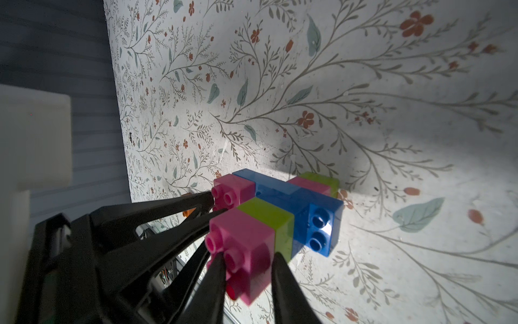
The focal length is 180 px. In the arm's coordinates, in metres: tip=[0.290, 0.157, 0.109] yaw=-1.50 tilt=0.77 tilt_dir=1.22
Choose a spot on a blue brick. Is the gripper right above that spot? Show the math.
Blue brick: at (317, 209)
Spot straight below the gripper: (252, 262)
Gap right in the image ~ 0.014 m
Gap up in the image ~ 0.016 m
Image right, in the arm's axes = (cos(yaw), sin(yaw)) = (cos(-1.50), sin(-1.50)) = (0.071, -0.997)
Image up, in the arm's axes = (-sin(yaw), cos(yaw)) = (0.997, 0.071)
Move = gap right * image right + gap up * image up = 0.014 * (0.071, -0.997) + 0.016 * (0.997, 0.071) = (0.017, -0.013) m
New position = tip + move = (0.290, 0.157) + (0.017, -0.013) = (0.307, 0.144) m
Distance to move = sqrt(0.017**2 + (-0.013)**2) = 0.021 m
Lined up (within 0.02 m)? 0.021 >= 0.02, so no
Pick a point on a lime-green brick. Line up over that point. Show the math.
Lime-green brick: at (265, 212)
Spot straight below the gripper: (252, 262)
Gap right in the image ~ -0.006 m (as if seen from straight overhead; perspective puts the point's pixel right of the landing spot)
Gap up in the image ~ 0.018 m
Image right, in the arm's axes = (cos(yaw), sin(yaw)) = (cos(-1.50), sin(-1.50)) = (0.071, -0.997)
Image up, in the arm's axes = (-sin(yaw), cos(yaw)) = (0.997, 0.071)
Move = gap right * image right + gap up * image up = -0.006 * (0.071, -0.997) + 0.018 * (0.997, 0.071) = (0.018, 0.007) m
New position = tip + move = (0.290, 0.157) + (0.018, 0.007) = (0.308, 0.164) m
Distance to move = sqrt(0.018**2 + 0.007**2) = 0.019 m
Lined up before the move (within 0.02 m)? 0.019 < 0.02, so yes
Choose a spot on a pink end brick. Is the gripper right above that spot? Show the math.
Pink end brick: at (234, 189)
Spot straight below the gripper: (252, 262)
Gap right in the image ~ -0.046 m
Gap up in the image ~ 0.019 m
Image right, in the arm's axes = (cos(yaw), sin(yaw)) = (cos(-1.50), sin(-1.50)) = (0.071, -0.997)
Image up, in the arm's axes = (-sin(yaw), cos(yaw)) = (0.997, 0.071)
Move = gap right * image right + gap up * image up = -0.046 * (0.071, -0.997) + 0.019 * (0.997, 0.071) = (0.016, 0.047) m
New position = tip + move = (0.290, 0.157) + (0.016, 0.047) = (0.306, 0.204) m
Distance to move = sqrt(0.016**2 + 0.047**2) = 0.050 m
Lined up (within 0.02 m)? 0.050 >= 0.02, so no
